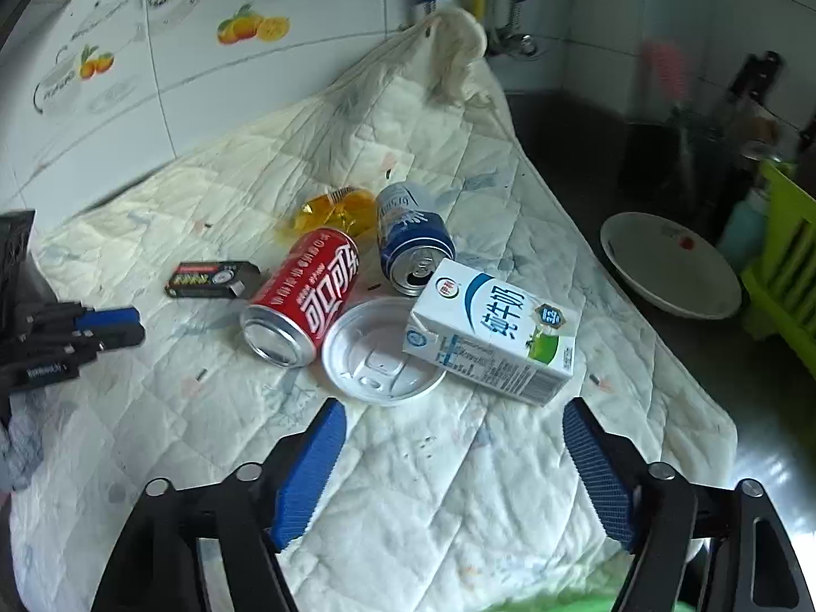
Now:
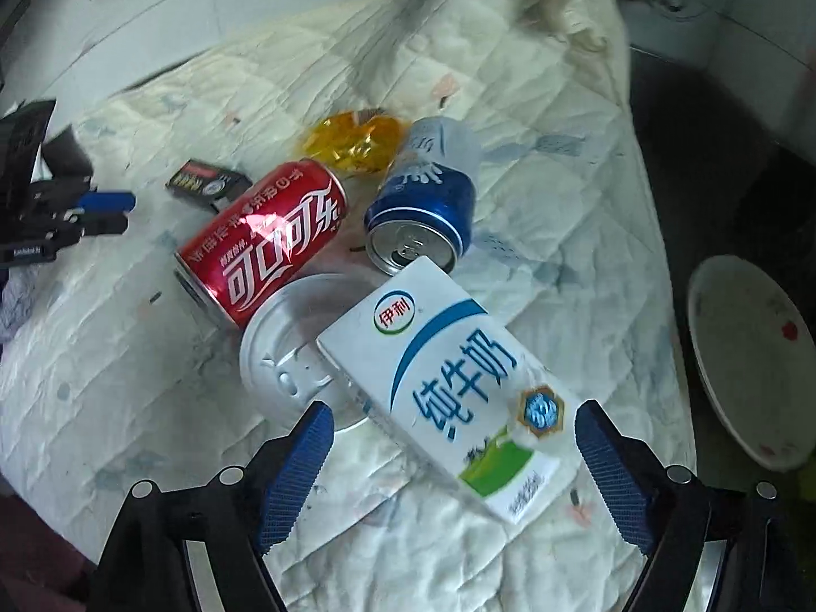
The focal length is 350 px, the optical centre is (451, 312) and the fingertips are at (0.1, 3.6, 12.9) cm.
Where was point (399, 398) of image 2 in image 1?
[475, 325]
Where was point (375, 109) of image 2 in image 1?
[344, 189]
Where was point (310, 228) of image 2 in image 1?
[346, 272]
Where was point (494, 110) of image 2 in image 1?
[426, 171]
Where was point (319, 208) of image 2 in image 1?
[348, 257]
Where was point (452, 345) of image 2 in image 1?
[486, 296]
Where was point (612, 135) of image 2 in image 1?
[513, 163]
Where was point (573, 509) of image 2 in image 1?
[597, 386]
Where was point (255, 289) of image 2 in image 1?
[324, 320]
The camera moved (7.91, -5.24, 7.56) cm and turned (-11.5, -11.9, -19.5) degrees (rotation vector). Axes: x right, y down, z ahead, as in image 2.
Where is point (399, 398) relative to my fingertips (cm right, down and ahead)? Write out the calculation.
Same point in image 1: (475, 325)
Lens distortion: small
Corrected for the turn = (475, 325) rotated by (11.5, 11.9, 19.5) degrees = (556, 275)
Disparity in x = 556 - 399 = 157 px
Pixels from centre = 556 - 451 = 105 px
Depth = (focal length * move right - pixels from centre * move ahead) / disparity = (350 * 7.91 - 105 * 7.56) / 157 = (2768.5 - 793.8) / 157 = 1974.7 / 157 = 12.6 cm
Right of the camera = (x - centre x) * depth / focal length = (399 - 451) * 12.6 / 350 = -1.9 cm
Down from the camera = (y - centre y) * depth / focal length = (398 - 312) * 12.6 / 350 = 3.1 cm
Offset = (right, down, depth) - fingertips = (-1.9, 3.1, 12.6) - (0.1, 3.6, 12.9) = (-2.0, -0.5, -0.3) cm
Between the fingers? maybe
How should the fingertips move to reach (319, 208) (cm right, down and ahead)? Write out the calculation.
Same point in image 1: (348, 257)
Lens distortion: small
Corrected for the turn = (348, 257) rotated by (11.5, 11.9, 19.5) degrees = (455, 165)
Disparity in x = 455 - 319 = 136 px
Pixels from centre = 455 - 451 = 4 px
Depth = (focal length * move right - pixels from centre * move ahead) / disparity = (350 * 7.91 - 4 * 7.56) / 136 = (2768.5 - 30.24) / 136 = 2738.26 / 136 = 20.1 cm
Right of the camera ≈ -8.2 cm
Down from the camera ≈ -6.5 cm
Offset = (right, down, depth) - fingertips = (-8.2, -6.5, 20.1) - (0.1, 3.6, 12.9) = (-8.3, -10.1, 7.2) cm
Between the fingers? no
